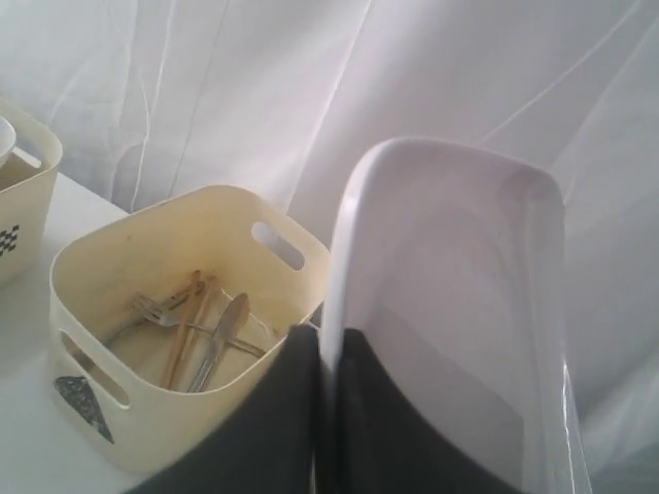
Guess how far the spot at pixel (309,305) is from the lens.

about 21.8 in

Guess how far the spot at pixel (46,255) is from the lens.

about 23.1 in

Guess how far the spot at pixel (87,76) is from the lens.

about 25.4 in

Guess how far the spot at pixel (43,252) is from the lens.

about 23.1 in

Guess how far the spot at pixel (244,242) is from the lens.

about 23.1 in

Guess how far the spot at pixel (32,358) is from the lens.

about 19.1 in

